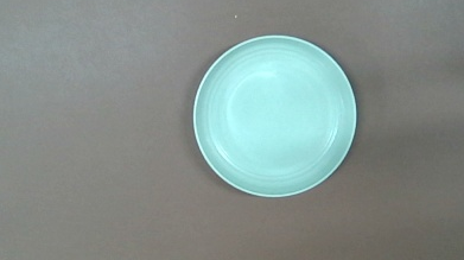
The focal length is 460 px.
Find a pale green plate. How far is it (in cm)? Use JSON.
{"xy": [275, 103], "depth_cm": 53.5}
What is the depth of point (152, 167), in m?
0.55
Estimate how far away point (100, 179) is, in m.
0.56
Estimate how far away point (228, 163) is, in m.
0.54
